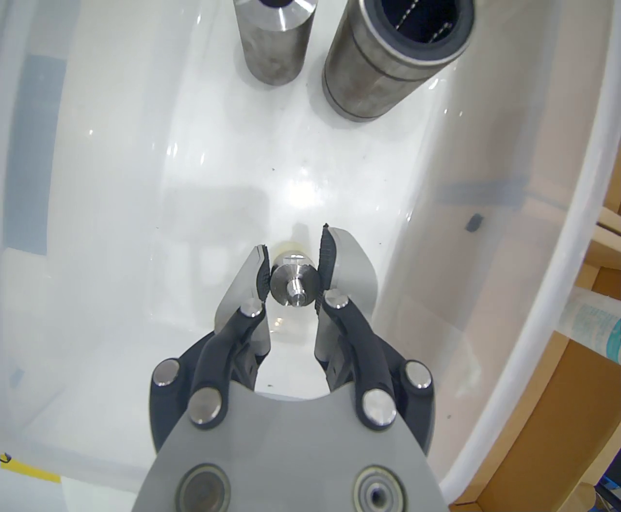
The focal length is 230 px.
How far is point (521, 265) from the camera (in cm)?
9.2
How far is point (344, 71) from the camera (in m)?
0.111
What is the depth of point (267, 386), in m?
0.189
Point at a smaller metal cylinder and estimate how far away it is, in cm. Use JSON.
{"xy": [274, 29], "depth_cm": 9.6}
